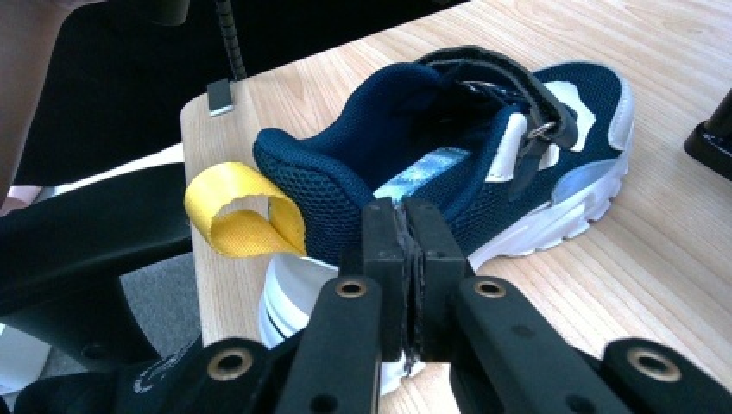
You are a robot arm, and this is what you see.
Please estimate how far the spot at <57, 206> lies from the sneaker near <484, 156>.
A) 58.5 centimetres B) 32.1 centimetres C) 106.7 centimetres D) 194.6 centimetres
B
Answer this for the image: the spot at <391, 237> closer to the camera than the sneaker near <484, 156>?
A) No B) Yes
B
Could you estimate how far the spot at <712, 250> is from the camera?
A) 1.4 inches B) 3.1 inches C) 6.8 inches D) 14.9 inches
C
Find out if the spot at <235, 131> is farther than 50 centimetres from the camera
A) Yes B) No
B
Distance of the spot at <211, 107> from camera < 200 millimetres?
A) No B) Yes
A
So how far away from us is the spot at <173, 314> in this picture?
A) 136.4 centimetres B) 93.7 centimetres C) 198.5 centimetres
B
